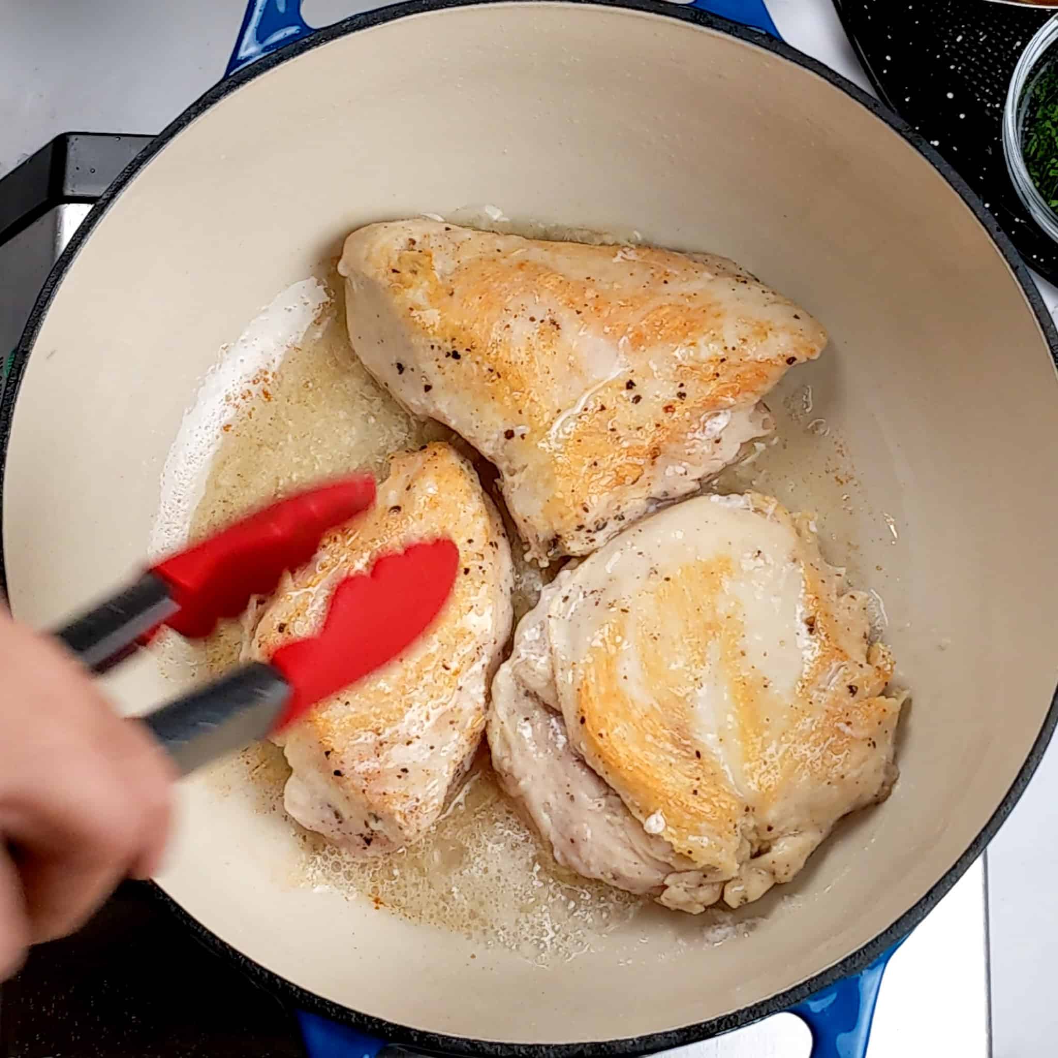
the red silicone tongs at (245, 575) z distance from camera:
455 mm
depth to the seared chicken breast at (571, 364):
486 mm
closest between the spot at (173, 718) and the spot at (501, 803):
the spot at (173, 718)
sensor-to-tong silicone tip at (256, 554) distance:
456 mm
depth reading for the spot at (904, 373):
519 mm
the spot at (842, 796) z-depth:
478 mm
